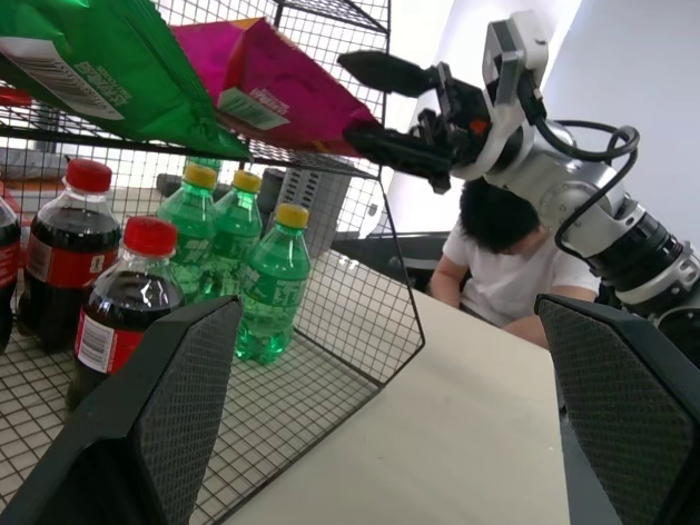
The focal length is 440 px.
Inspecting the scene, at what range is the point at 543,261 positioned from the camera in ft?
3.259

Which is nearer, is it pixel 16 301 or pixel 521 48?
pixel 521 48

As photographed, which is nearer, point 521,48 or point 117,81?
point 117,81

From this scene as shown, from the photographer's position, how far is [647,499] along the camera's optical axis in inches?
2.60

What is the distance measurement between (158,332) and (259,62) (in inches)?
7.63

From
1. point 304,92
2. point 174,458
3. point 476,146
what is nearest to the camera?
point 174,458

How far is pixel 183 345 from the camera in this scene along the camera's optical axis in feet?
0.236

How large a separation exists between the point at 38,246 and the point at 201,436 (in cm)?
31.2

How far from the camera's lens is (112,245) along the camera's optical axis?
1.119ft

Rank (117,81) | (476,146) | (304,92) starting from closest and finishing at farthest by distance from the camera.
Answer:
(117,81) < (304,92) < (476,146)

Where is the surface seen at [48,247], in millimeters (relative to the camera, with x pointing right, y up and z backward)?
(-219, 11, -313)

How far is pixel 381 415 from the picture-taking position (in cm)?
42.3

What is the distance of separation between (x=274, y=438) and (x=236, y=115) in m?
0.247

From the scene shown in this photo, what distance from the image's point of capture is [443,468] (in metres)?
0.382

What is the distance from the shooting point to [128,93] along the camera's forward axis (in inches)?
6.26

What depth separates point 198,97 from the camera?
0.183 m

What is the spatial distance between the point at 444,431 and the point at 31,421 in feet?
1.138

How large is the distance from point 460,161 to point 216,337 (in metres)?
0.270

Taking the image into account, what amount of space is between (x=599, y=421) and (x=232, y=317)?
0.077 m

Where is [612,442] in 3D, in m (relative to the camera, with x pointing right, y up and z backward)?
(0.045, -0.031, -0.074)

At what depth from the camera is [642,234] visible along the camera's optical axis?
32.4cm

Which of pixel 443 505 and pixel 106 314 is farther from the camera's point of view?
pixel 443 505

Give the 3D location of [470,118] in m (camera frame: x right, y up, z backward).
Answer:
(0.085, 0.102, -0.309)
